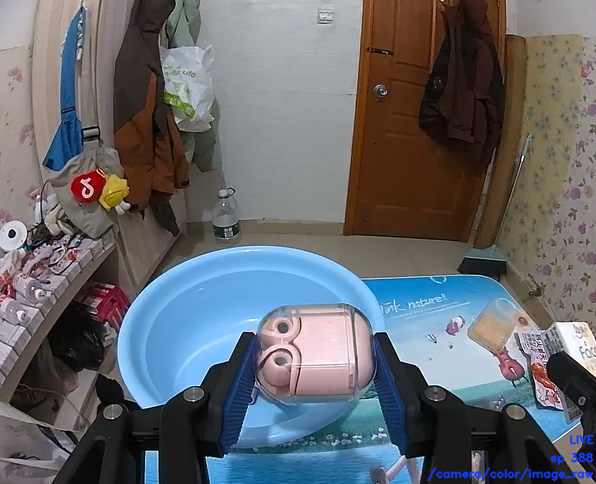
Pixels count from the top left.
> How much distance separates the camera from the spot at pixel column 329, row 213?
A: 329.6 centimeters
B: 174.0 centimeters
B
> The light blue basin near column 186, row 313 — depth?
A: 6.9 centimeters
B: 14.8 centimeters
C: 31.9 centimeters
C
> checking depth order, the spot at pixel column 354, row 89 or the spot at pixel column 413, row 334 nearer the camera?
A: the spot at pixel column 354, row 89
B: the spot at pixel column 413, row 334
B
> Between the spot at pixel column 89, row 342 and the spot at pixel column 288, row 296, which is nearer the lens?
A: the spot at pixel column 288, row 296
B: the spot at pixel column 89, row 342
A
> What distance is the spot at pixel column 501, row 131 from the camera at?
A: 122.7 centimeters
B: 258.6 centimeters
A
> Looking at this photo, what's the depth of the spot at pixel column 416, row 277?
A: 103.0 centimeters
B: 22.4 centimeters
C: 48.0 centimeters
C
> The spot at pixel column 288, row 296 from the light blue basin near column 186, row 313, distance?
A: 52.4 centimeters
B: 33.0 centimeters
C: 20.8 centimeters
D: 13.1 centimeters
D
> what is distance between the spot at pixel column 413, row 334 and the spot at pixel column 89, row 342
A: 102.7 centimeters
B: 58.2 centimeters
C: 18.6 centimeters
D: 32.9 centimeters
A
